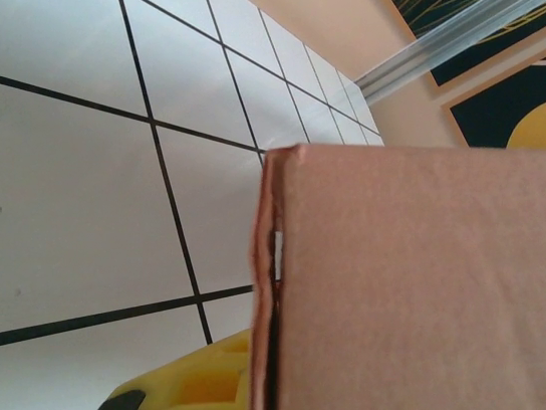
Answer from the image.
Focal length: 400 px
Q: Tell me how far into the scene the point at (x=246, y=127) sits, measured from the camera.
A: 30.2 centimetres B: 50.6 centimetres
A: A: 30.2 centimetres
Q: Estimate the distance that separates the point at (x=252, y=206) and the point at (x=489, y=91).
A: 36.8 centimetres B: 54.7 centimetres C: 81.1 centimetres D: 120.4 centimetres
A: B: 54.7 centimetres
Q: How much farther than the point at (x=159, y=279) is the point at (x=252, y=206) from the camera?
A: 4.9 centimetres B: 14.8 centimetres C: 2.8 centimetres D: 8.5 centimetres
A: D: 8.5 centimetres
